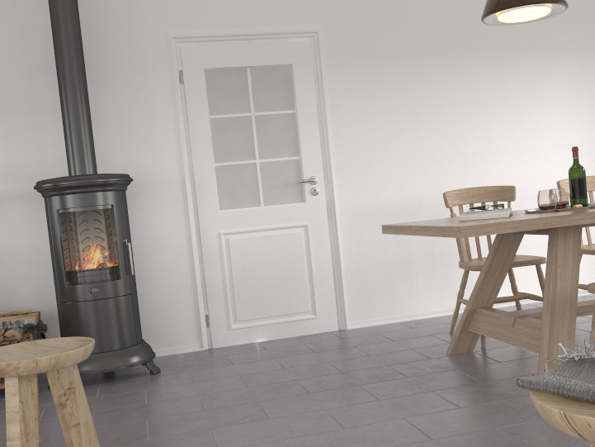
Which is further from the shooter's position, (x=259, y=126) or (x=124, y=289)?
(x=259, y=126)

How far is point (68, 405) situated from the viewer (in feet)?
8.76

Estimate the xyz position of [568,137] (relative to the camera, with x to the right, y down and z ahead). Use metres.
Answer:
(2.03, -0.64, 5.45)

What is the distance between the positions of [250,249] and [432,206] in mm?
1344

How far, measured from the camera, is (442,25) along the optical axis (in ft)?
17.2

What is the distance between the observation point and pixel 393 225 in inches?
148

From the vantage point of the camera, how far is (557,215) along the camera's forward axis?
310 cm

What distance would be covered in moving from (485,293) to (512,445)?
148cm

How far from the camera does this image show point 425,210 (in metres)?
5.21

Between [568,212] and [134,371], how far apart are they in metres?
2.66

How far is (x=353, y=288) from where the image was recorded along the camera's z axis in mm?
5102

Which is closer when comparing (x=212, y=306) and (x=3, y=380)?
(x=3, y=380)

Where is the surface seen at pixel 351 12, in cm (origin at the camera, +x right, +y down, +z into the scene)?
(38, -145, 509)

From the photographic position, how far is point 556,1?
11.1ft

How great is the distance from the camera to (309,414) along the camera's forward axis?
3.13 metres

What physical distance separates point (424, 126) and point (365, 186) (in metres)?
0.62

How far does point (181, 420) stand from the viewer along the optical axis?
10.6ft

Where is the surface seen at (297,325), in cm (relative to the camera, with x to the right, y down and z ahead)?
(0, 71, 502)

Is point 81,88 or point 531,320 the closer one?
point 531,320

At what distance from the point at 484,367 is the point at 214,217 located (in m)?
2.11

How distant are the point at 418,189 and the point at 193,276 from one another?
5.56 ft

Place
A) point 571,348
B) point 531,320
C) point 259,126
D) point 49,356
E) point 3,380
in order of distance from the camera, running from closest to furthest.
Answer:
point 49,356 → point 571,348 → point 531,320 → point 3,380 → point 259,126

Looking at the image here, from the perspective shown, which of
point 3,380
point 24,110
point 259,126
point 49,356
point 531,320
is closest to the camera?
point 49,356
